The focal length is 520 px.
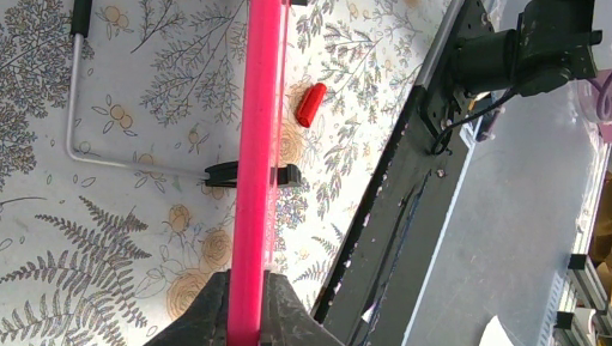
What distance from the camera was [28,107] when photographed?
0.28m

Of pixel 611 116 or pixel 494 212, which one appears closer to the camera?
pixel 494 212

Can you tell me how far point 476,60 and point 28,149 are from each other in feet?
1.57

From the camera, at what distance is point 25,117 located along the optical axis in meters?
0.28

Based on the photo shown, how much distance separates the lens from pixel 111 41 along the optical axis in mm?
319

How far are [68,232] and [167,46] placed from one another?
14.1cm

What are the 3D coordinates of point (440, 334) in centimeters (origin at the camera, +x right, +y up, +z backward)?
(15.2, -18.5, -58.8)

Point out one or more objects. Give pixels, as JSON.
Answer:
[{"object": "thin wire stand", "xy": [74, 83]}]

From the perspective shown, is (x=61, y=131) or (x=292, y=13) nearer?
(x=61, y=131)

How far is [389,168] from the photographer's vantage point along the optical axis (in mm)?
529

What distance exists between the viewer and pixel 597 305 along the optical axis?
37.43 inches

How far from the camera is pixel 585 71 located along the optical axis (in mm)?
527

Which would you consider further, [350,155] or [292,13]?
[350,155]

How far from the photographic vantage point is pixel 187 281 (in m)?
0.35

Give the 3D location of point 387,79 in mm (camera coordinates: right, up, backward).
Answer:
(80, 92, -537)

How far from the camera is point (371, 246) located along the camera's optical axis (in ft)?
1.65

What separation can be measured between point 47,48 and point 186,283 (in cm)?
17.1

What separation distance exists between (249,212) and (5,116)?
23.3cm
